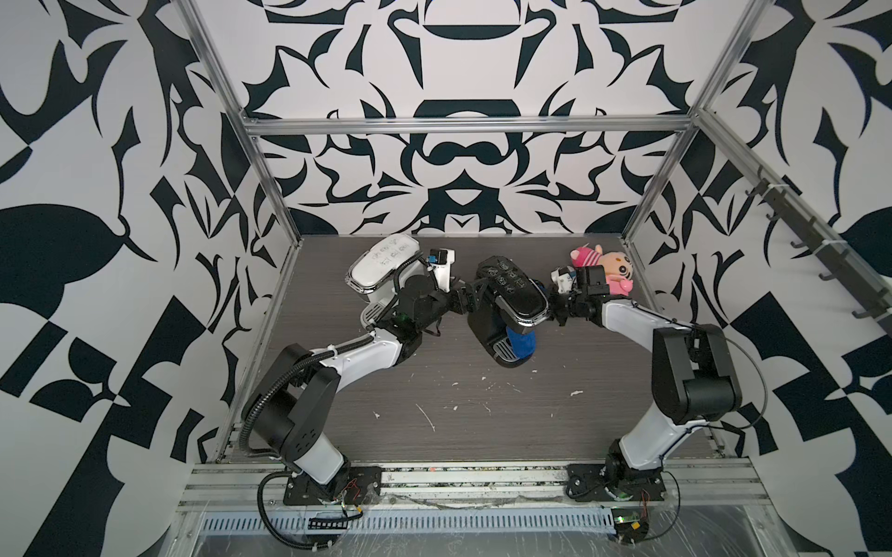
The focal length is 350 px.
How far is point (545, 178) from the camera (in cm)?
109.1
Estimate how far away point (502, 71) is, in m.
0.854
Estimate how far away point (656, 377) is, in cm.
52.8
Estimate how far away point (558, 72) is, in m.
0.854
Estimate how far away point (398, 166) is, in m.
1.054
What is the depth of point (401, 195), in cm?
113.9
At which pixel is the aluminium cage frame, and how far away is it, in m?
(726, 133), 0.824 m
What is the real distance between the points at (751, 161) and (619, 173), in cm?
36.4
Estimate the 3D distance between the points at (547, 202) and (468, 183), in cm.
27.6
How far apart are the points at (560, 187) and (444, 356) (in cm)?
64.5
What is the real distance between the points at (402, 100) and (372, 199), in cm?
34.8
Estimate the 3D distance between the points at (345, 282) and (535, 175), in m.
0.662
